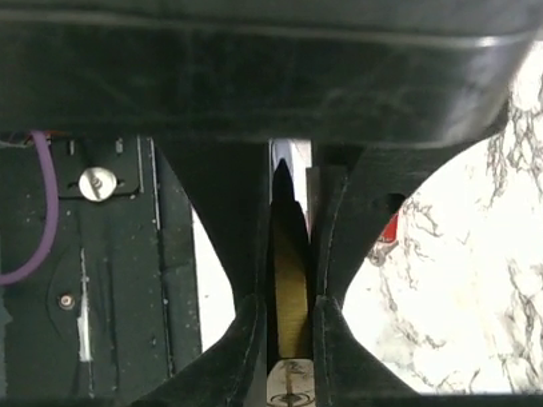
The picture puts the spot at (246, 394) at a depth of eight centimetres.
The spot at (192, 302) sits forty-five centimetres from the camera.
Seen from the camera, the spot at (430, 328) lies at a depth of forty-six centimetres.
